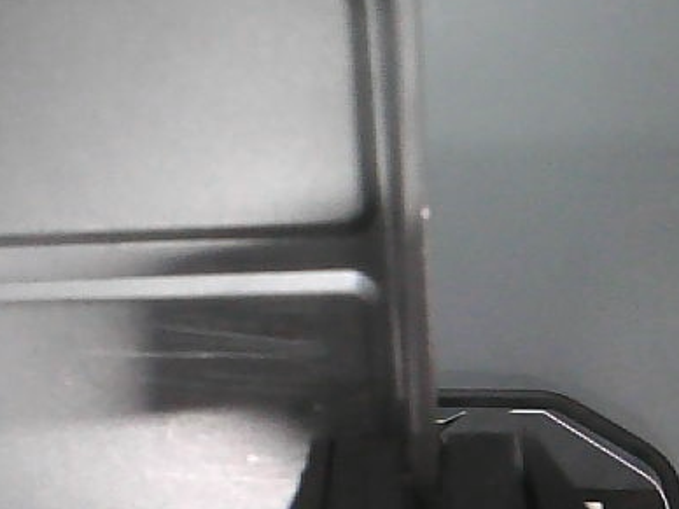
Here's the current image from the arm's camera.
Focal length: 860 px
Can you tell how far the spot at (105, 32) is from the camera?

11.3 cm

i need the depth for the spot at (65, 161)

11.8 cm

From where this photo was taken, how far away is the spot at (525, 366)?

101.6 cm

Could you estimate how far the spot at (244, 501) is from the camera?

12.5 cm

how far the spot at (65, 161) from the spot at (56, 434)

4.0 cm

